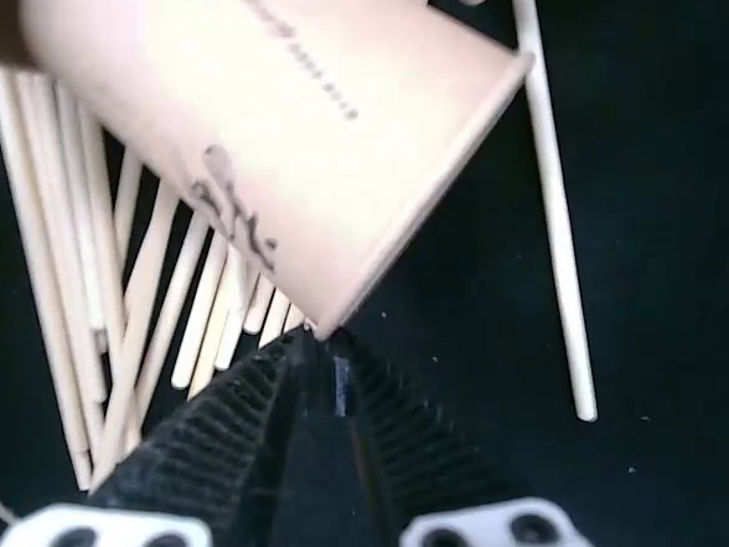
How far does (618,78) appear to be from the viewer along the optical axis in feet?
0.55

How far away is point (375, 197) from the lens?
0.10 m

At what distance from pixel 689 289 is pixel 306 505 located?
0.14m

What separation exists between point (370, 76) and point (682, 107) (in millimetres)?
119

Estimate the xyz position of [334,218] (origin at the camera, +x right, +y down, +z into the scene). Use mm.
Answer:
(-5, -10, 99)

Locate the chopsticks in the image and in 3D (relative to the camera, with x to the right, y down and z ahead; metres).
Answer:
[47,266], at (-0.097, -0.002, 0.172)

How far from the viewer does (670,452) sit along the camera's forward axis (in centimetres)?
19.1

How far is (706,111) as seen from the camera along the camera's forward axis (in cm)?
17.0

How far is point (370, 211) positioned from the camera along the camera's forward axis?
97 mm

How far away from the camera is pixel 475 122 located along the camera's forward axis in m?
0.10

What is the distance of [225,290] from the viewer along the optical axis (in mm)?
175

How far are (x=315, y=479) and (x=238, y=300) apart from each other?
2.64 inches

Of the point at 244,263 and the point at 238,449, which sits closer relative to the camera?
the point at 238,449

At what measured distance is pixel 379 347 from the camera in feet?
0.60

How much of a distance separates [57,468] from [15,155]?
0.10 metres

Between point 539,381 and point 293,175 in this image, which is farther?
point 539,381

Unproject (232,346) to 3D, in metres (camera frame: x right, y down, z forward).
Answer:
(-0.042, 0.023, 0.179)
